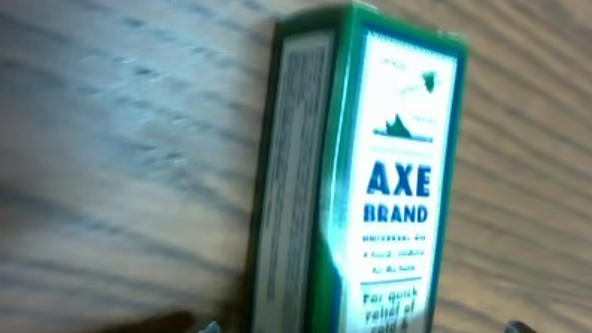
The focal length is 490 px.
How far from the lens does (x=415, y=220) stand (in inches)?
3.65

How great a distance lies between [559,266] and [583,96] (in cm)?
6.6

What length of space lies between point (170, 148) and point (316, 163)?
0.030 metres

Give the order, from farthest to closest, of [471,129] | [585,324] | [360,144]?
1. [585,324]
2. [471,129]
3. [360,144]

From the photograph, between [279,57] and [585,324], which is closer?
[279,57]

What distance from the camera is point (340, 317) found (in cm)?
8.5

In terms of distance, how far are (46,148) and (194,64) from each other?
30 millimetres

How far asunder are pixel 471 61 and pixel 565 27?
0.054 meters

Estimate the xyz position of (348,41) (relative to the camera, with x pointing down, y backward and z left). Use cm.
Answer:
(-2.1, -8.3, -0.9)

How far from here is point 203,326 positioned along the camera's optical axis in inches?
3.58

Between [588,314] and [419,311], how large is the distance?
141 mm

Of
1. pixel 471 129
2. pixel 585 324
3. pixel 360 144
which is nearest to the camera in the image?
pixel 360 144

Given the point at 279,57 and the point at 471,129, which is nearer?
the point at 279,57

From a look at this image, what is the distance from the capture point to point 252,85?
10.5cm

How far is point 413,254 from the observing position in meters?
0.093

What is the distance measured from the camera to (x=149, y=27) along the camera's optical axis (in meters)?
0.093

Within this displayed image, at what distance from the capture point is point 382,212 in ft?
0.288

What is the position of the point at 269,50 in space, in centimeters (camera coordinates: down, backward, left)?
(-2.5, -10.6, 0.5)

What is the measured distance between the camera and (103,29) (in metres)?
0.090

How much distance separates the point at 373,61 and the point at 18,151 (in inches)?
2.40

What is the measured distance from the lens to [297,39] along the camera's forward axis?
0.097 meters

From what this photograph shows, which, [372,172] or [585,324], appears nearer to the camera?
[372,172]

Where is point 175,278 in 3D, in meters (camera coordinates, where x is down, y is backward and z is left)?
(0.022, -0.100, 0.024)
